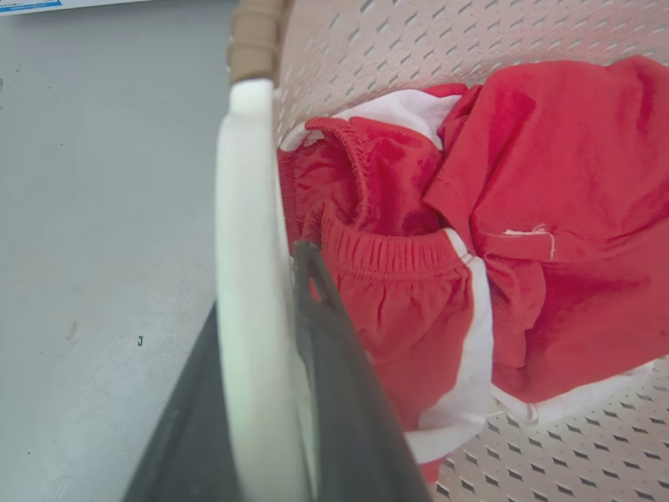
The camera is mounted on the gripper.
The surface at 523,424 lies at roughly 25.9 centimetres from the camera.
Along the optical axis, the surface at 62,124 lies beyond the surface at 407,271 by 18.3 centimetres.
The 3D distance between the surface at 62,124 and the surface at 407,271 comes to 39.3 centimetres.
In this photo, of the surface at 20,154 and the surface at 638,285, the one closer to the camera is the surface at 638,285.
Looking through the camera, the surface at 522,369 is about 25.5 centimetres away.
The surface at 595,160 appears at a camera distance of 22.3 centimetres.
